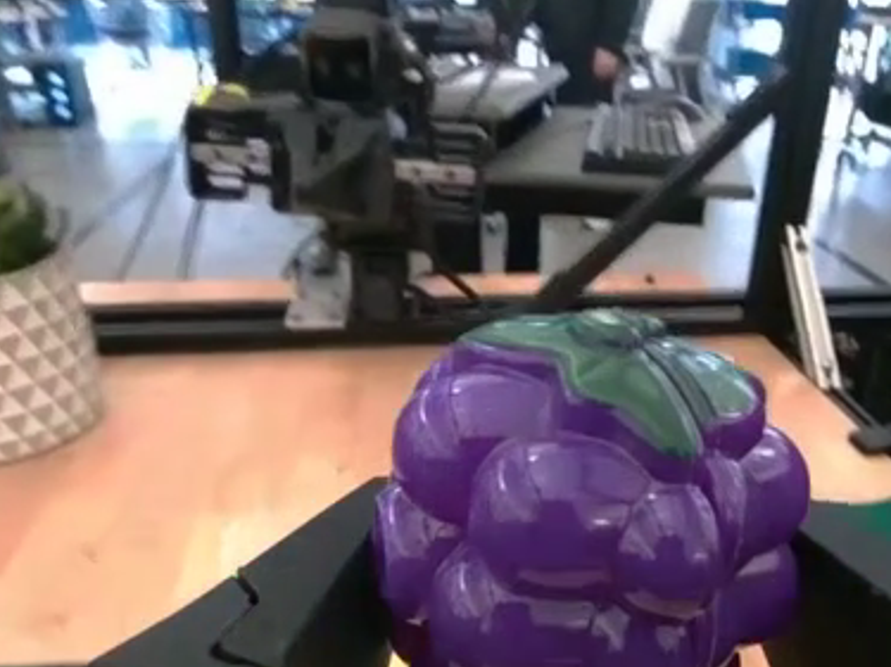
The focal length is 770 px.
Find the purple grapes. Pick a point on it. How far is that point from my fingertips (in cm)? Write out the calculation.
Where the fingertips would meet: pixel (583, 521), depth ≈ 11.0 cm
Purple grapes: pixel (583, 573), depth ≈ 7.3 cm
Ahead = object depth - fingertip depth = 7.3 - 11.0 = -3.7 cm
Right of the fingertips ≈ -0.3 cm
Down from the fingertips ≈ -0.1 cm
Total distance = √(ahead² + right² + down²) = √((-3.7)² + (-0.3)² + (-0.1)²) = 3.7 cm
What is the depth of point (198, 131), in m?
0.459
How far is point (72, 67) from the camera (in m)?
4.129
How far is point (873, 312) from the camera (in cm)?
72.6
